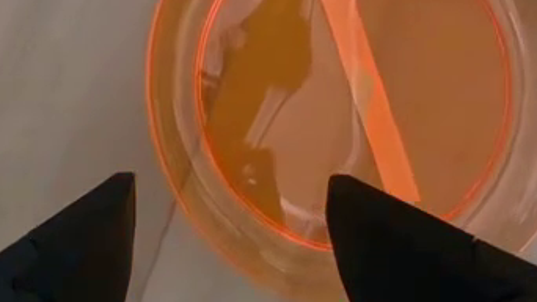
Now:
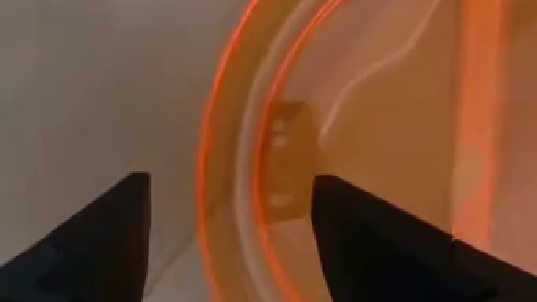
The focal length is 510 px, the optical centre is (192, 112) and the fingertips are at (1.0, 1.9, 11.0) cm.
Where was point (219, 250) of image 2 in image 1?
[199, 210]
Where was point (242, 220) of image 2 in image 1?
[208, 182]
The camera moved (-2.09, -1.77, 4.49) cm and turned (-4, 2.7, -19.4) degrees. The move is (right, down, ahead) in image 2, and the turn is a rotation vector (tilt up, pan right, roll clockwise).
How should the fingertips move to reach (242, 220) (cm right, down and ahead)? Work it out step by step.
In image 1: (208, 182)
Lens distortion: small
With the camera's turn undone = (208, 182) rotated by (4, -2.7, 19.4) degrees = (166, 144)
Disparity in x = 166 - 242 = -76 px
Pixels from centre = 166 - 192 = -26 px
Depth = (focal length × move right - pixels from centre × move ahead) / disparity = (510 × (-2.09) - (-26) × 4.49) / (-76) = (-1065.9 - (-116.74)) / (-76) = -949.16 / (-76) = 12.5 cm
Right of the camera = (x - centre x) × depth / focal length = (242 - 192) × 12.5 / 510 = 1.2 cm
Down from the camera = (y - centre y) × depth / focal length = (220 - 112) × 12.5 / 510 = 2.6 cm
From the fingertips = (right, down, depth) - fingertips = (1.2, 2.6, 12.5) - (1.0, 1.9, 11.0) = (0.2, 0.7, 1.5) cm
Would closing now pinch that exact spot? maybe
